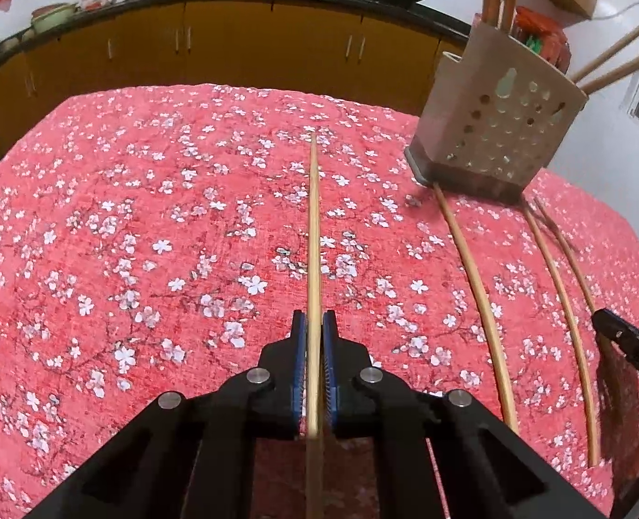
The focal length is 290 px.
Camera-to-wooden chopstick at pixel [313, 234] range?
Answer: It's about 16.1 centimetres away.
The point at [386, 86] is how far from the wooden chopstick at pixel [313, 234]?
Answer: Estimated: 132.3 centimetres.
Of the point at [211, 482] and the point at [386, 86], which lies nearer to the camera?
Answer: I'd say the point at [211, 482].
So how far away from us is the point at [70, 229] in this picture?
Answer: The camera is 13.3 centimetres from the point at [70, 229].
Tell me the distance from the viewpoint to the point at [392, 353].
Answer: About 13.2 centimetres from the camera.
What depth would a depth sensor at the camera report for the point at [332, 18]?
Answer: Looks like 88.4 centimetres.
